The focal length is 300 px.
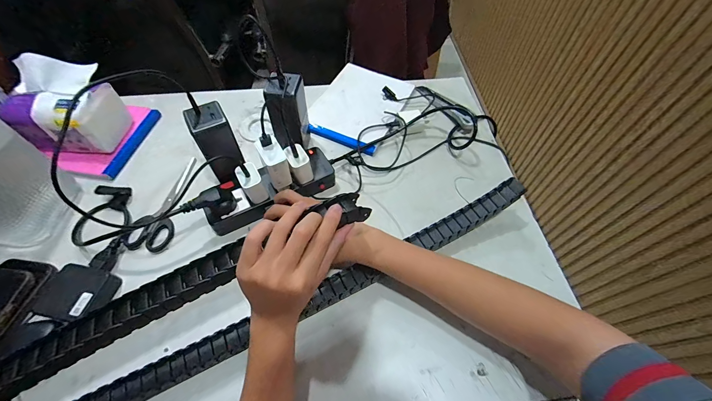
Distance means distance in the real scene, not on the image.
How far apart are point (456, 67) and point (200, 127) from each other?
2307 mm

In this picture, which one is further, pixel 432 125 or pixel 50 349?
pixel 432 125

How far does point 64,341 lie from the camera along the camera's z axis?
13.96 inches

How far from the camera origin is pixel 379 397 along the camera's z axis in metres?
0.345

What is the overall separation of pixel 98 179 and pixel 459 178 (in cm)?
60.2

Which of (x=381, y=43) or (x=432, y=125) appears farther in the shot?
(x=381, y=43)

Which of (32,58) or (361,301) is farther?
(32,58)

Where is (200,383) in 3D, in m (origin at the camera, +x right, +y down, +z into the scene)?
(-0.267, 0.313, 0.521)

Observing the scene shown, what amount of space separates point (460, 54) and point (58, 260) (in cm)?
257.5

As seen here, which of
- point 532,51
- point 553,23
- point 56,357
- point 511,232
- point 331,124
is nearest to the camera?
point 56,357

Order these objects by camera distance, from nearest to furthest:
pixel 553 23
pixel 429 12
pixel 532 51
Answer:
pixel 429 12 < pixel 553 23 < pixel 532 51

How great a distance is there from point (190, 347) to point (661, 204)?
1.183 metres

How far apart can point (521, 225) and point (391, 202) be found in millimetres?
204

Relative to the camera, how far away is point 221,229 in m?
0.439

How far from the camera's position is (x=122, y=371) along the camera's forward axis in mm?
343

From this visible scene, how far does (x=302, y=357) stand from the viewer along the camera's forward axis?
35.8 centimetres

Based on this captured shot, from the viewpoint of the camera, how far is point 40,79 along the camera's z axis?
1.565 feet

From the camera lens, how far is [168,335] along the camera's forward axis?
37.9cm

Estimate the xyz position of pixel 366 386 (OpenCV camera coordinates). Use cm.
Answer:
(1.2, 21.5, 35.1)

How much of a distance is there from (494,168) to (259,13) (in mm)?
732

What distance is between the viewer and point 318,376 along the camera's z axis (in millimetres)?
351

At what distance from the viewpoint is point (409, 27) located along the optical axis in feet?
2.501

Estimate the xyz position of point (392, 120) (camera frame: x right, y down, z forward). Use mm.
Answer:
(70, -152, 580)
